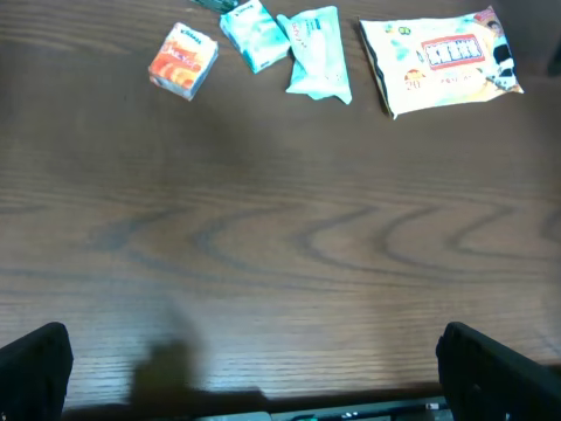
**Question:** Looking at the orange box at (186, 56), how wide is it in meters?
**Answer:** approximately 0.056 m

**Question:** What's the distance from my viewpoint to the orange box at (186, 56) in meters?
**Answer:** approximately 0.416 m

